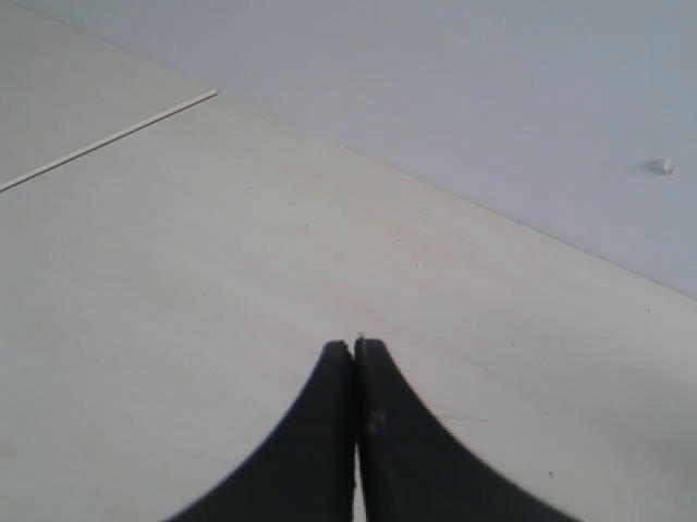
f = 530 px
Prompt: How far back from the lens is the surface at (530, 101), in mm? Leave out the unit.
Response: 562

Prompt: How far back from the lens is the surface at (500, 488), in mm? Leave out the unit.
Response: 65

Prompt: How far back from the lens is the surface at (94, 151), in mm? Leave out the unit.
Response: 495

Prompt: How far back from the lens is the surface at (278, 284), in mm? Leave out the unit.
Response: 425

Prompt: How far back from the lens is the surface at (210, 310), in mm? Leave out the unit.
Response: 380

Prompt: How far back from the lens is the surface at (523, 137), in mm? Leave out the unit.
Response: 585

